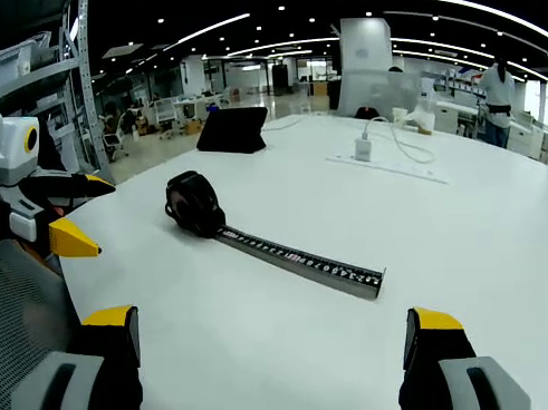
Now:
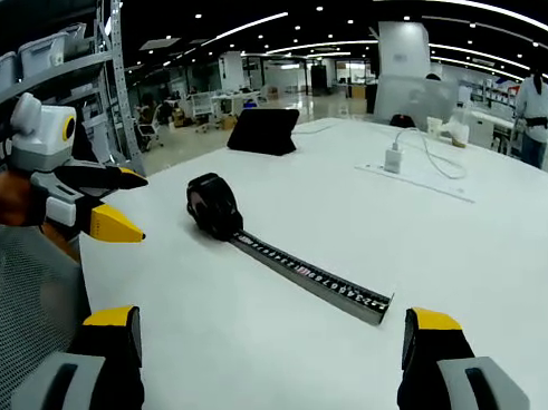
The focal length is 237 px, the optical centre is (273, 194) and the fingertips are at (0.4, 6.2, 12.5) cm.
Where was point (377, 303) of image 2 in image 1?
[370, 279]
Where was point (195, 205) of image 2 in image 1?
[176, 204]
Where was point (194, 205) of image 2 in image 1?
[175, 204]
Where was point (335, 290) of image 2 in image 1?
[327, 271]
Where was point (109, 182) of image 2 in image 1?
[77, 190]
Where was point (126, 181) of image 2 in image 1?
[93, 188]
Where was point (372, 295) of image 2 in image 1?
[364, 272]
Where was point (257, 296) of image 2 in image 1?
[250, 287]
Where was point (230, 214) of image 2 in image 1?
[212, 210]
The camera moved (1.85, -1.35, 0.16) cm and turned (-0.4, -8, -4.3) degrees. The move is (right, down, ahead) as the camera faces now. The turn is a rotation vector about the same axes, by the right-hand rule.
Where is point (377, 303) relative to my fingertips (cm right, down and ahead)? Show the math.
In image 1: (370, 279)
Lens distortion: too large to triangulate
Depth ≈ 19.6 cm
Right of the camera ≈ 10.1 cm
Down from the camera ≈ 10.6 cm
From the fingertips = (right, down, depth) - fingertips = (10.1, 10.6, 19.6) - (0.4, 6.2, 12.5) = (9.7, 4.4, 7.1) cm
Is that point where the fingertips would close? no
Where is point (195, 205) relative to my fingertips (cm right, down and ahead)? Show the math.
In image 1: (176, 204)
Lens distortion: too large to triangulate
Depth ≈ 34.0 cm
Right of the camera ≈ -11.5 cm
Down from the camera ≈ 1.6 cm
From the fingertips = (right, down, depth) - fingertips = (-11.5, 1.6, 34.0) - (0.4, 6.2, 12.5) = (-11.9, -4.6, 21.5) cm
Is that point where the fingertips would close? no
